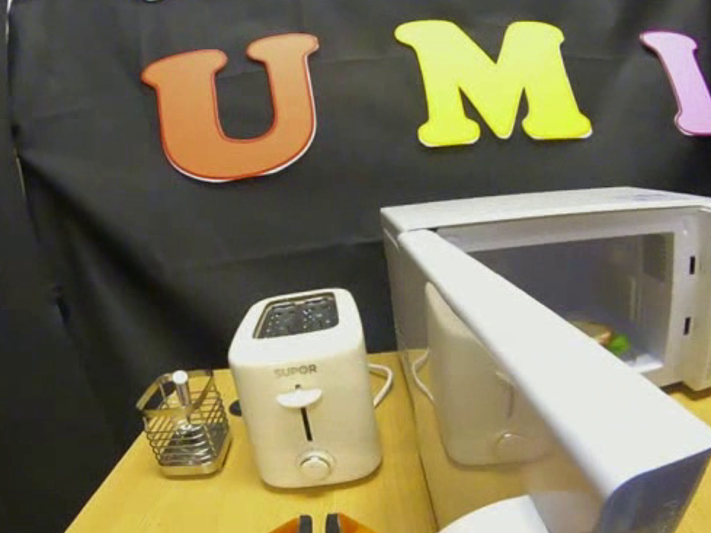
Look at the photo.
Prompt: Report the point-to-point distance between point x=143, y=272 and the microwave door at pixel x=553, y=403.
Response: ~72.5 centimetres.

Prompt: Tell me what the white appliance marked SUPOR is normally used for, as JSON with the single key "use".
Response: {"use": "toasting bread"}

Prompt: Can you tell how far the microwave door at pixel x=553, y=403 is from the camera?
Response: ~10.6 centimetres.

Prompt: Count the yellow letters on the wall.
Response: Just one

Prompt: Checking: how far is point x=21, y=462 from my camera right now?
Response: ~53.3 centimetres.

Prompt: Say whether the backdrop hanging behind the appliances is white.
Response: No, it's black.

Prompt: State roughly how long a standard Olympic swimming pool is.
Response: About 50 metres

